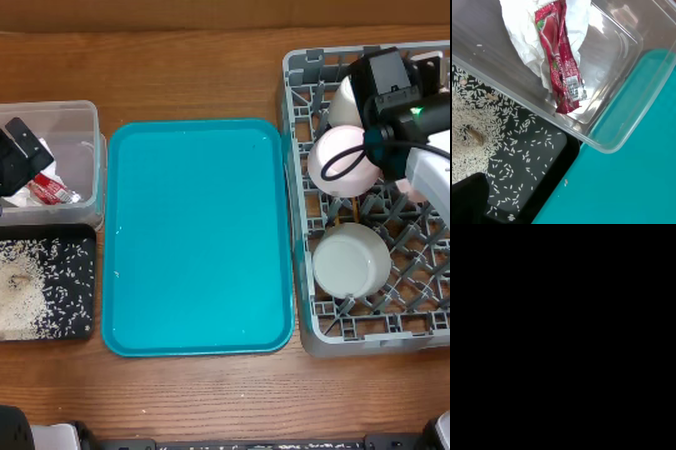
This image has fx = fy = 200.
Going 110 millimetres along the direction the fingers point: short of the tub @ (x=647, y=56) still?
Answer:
Yep
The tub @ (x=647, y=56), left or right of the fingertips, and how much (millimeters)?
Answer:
Right 96 millimetres
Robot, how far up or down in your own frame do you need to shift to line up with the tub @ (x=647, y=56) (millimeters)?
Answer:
Up 12 millimetres
